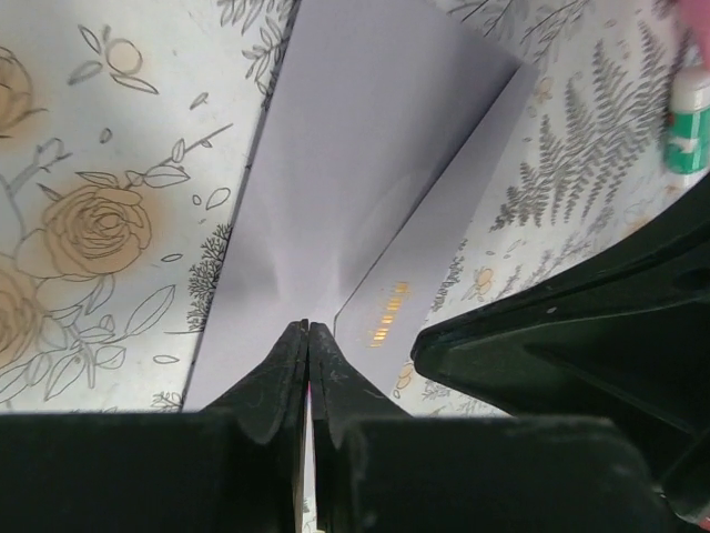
lens-to-small gold imprint seen at [386, 314] distance	212mm
measured distance pixel [446, 251] to the small gold imprint seen at [386, 314]	39mm
d_depth(pixel [521, 181], pixel [465, 364])	68mm
farther from lens, pixel [446, 251] or pixel [234, 122]	pixel [446, 251]
farther from viewpoint pixel [46, 289] vs pixel [182, 273]	pixel [182, 273]
pixel [351, 146] camera range	158mm
pixel [351, 146] → pixel [234, 122] length	42mm
